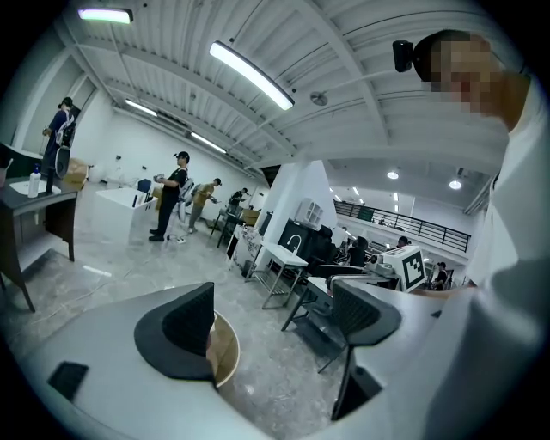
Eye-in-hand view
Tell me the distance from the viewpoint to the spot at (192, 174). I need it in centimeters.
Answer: 431.5 cm.
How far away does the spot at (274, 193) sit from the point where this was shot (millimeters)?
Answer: 3292 mm.
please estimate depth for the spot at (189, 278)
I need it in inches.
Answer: 59.3 in.
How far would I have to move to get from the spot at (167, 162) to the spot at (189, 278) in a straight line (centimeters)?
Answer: 453.4 cm.
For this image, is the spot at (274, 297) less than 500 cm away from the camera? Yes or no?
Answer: Yes.
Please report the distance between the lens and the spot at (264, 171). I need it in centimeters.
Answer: 452.6 cm.
